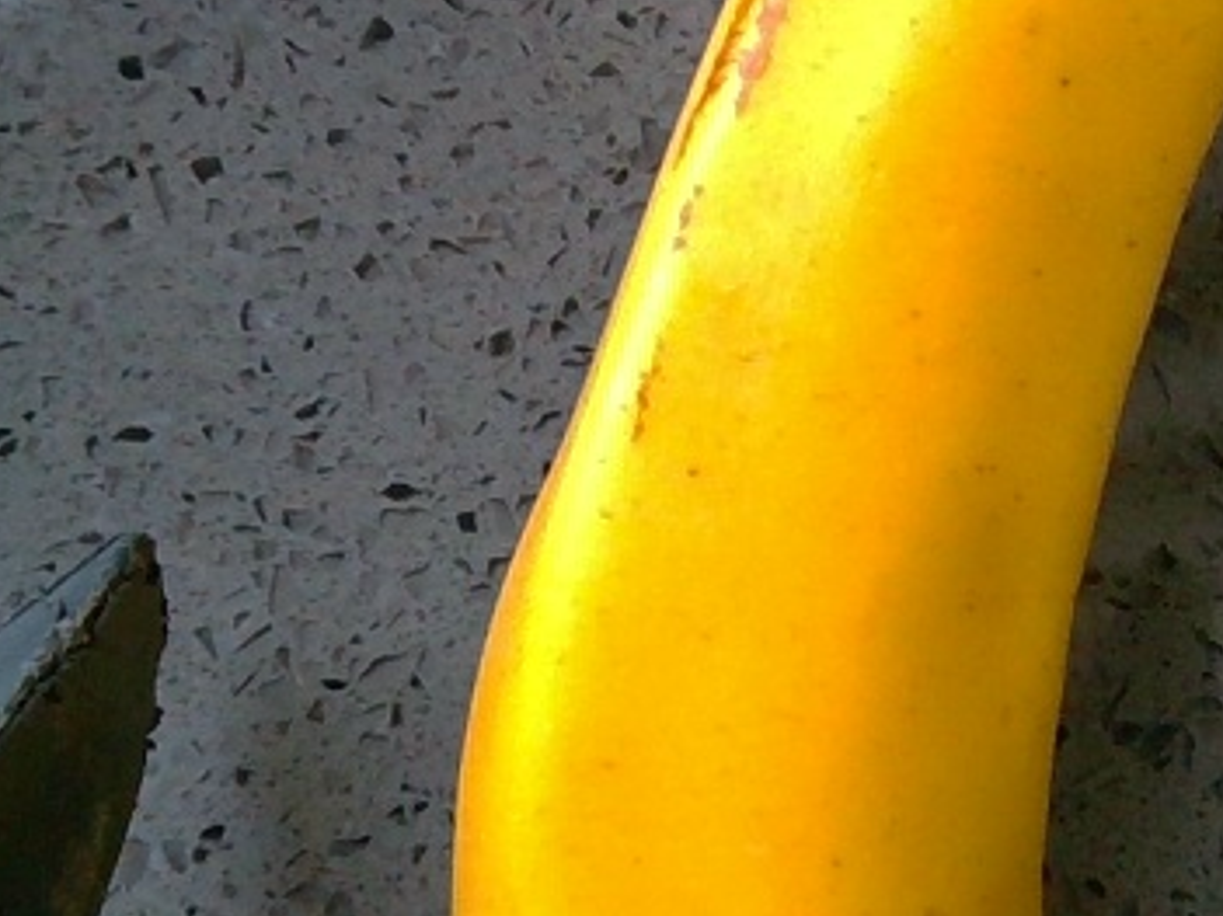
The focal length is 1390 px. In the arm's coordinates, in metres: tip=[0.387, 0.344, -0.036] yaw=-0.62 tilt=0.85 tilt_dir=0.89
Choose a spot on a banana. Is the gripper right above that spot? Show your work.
Banana: at (851, 461)
Spot straight below the gripper: (733, 581)
Gap right in the picture ≈ 0.002 m
Gap up in the picture ≈ 0.003 m
Picture right, in the arm's axes = (cos(yaw), sin(yaw)) = (cos(-0.62), sin(-0.62)) = (0.814, -0.581)
Picture up, in the arm's axes = (-sin(yaw), cos(yaw)) = (0.581, 0.814)
Move = gap right * picture right + gap up * picture up = 0.002 * (0.814, -0.581) + 0.003 * (0.581, 0.814) = (0.003, 0.001) m
New position = tip + move = (0.387, 0.344) + (0.003, 0.001) = (0.390, 0.345) m
Length of the move = sqrt(0.003^2 + 0.001^2) = 0.003 m
Lined up (within 0.02 m)? 0.003 < 0.02, so yes
